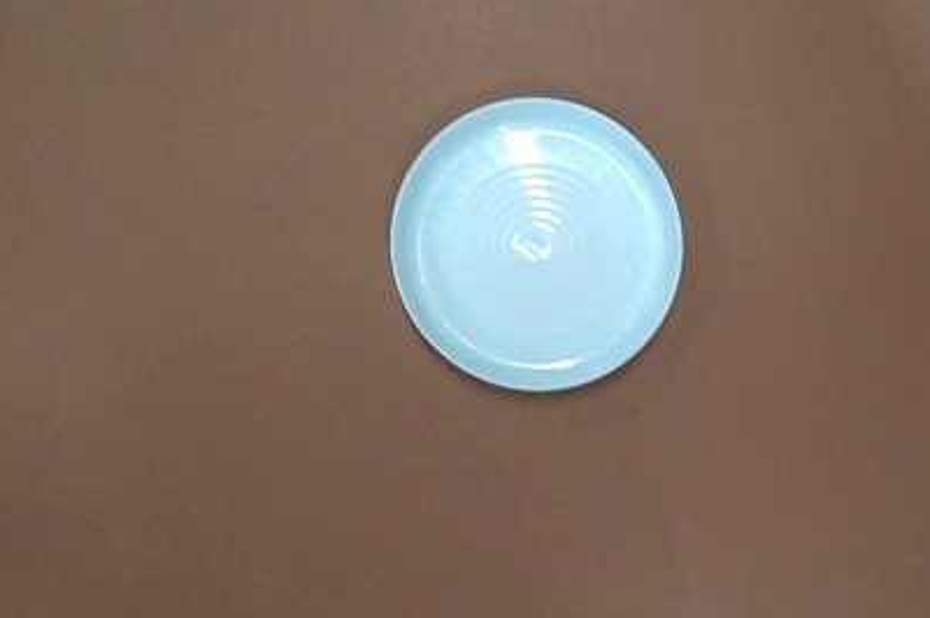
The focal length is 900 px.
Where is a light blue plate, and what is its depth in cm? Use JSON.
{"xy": [538, 245], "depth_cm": 58.6}
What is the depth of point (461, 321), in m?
0.584
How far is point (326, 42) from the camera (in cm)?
57.3
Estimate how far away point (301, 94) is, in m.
0.574
